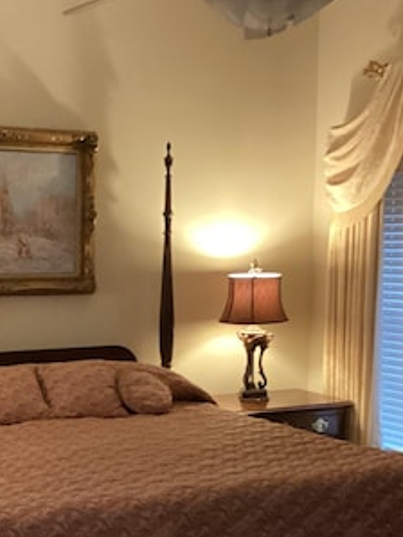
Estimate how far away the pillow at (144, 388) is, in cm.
421.9
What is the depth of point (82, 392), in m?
4.160
